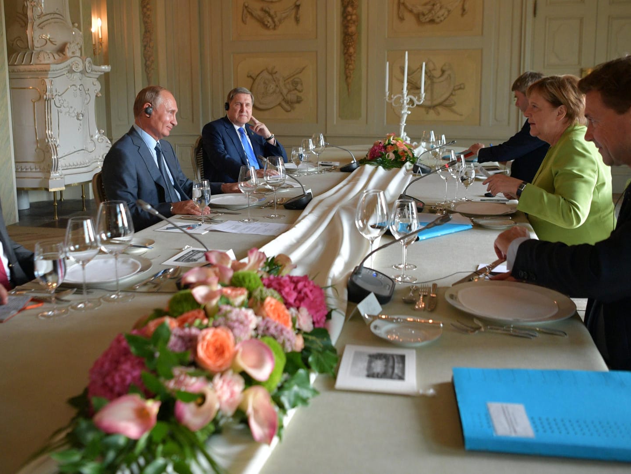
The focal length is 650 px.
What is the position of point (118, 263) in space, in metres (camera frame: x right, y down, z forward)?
(-0.62, 0.08, 2.00)

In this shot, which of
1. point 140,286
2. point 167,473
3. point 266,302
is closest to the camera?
point 167,473

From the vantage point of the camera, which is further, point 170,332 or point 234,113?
point 234,113

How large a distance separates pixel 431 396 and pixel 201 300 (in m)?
0.46

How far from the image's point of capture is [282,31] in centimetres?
847

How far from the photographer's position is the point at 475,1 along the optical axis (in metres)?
7.85

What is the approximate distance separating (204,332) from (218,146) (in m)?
4.13

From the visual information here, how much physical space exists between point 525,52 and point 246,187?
5968mm

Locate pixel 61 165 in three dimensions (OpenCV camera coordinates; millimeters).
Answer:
(-2630, -740, 6635)

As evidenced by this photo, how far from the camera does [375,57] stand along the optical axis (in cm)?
826

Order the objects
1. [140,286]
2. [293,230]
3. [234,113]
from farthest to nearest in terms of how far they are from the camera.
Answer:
[234,113], [293,230], [140,286]

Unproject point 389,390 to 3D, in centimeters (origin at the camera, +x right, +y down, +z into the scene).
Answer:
(14, 28, 120)

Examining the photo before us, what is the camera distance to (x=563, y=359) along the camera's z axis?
136cm

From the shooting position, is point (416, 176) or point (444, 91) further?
point (444, 91)

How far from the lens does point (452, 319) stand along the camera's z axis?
1587 mm

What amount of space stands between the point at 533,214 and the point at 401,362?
4.92 ft

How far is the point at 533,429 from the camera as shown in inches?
40.3

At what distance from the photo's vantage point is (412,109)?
27.3ft

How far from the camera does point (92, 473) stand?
0.78m

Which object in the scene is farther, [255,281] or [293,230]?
[293,230]

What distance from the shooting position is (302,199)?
10.1 ft

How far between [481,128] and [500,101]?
1.31 ft

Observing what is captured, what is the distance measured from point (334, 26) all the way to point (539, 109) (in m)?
5.79
